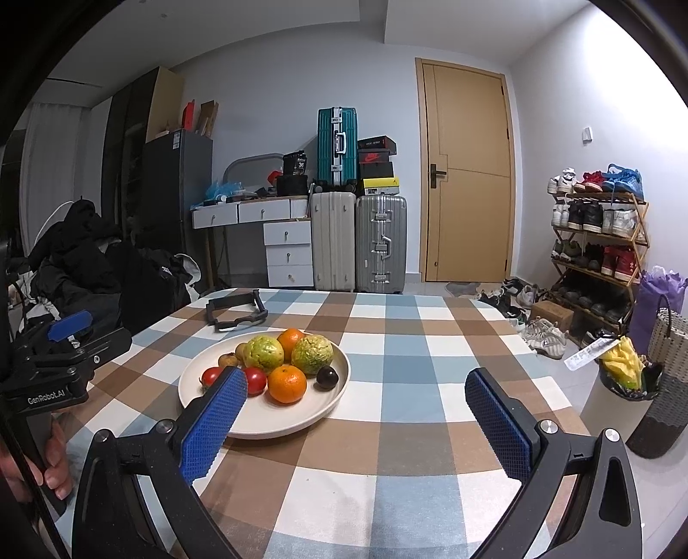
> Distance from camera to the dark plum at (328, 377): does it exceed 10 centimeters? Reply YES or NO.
YES.
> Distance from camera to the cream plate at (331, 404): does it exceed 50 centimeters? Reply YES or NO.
NO.
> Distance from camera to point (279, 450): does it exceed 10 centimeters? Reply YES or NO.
YES.
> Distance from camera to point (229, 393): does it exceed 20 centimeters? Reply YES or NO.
NO.
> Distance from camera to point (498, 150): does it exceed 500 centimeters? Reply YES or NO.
NO.
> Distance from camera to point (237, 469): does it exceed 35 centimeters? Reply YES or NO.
NO.
